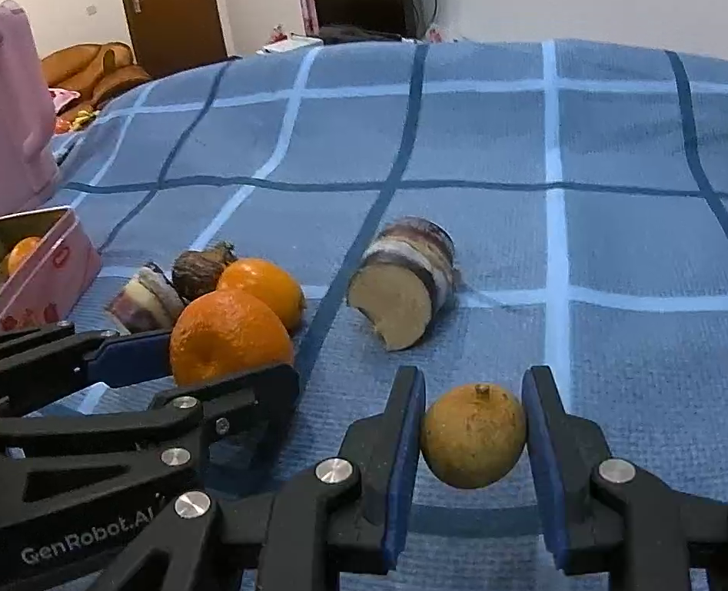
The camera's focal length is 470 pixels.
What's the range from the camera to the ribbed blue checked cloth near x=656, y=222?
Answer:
~22.5 cm
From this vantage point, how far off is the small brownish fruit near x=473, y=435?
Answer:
~10.2 cm
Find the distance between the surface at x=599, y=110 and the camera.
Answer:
~29.1 cm
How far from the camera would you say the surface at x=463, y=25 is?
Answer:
~152.2 cm
